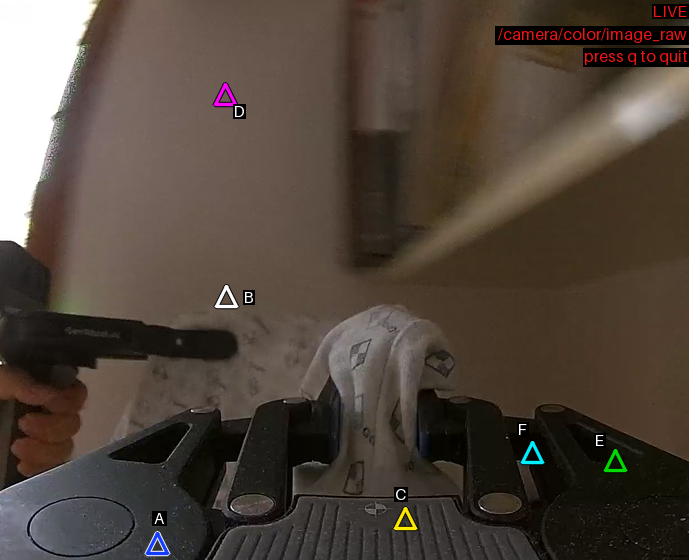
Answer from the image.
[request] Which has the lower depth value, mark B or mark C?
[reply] mark C
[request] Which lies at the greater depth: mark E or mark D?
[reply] mark D
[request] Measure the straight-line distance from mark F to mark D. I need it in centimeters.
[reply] approx. 51.8 cm
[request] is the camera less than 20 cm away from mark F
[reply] yes
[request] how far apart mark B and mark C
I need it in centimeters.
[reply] approx. 40.5 cm
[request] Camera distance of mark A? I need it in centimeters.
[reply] approx. 4.5 cm
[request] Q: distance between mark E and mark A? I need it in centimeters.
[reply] approx. 7.4 cm
